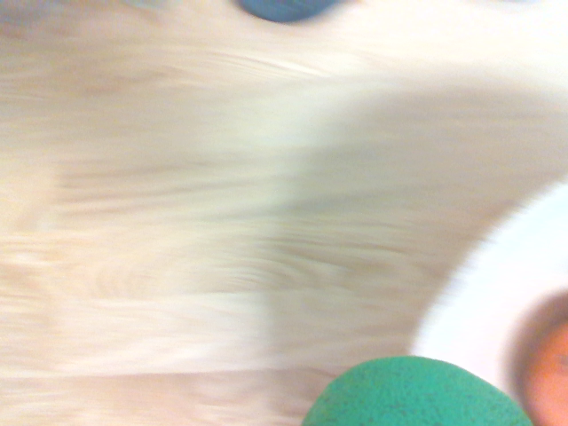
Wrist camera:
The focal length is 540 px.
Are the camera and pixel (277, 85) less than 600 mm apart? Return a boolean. True
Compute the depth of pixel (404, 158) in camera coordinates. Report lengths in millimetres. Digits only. 369
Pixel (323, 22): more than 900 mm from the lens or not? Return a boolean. False
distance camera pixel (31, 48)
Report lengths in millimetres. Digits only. 413
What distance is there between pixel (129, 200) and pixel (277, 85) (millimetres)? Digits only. 134
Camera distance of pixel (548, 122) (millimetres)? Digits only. 364
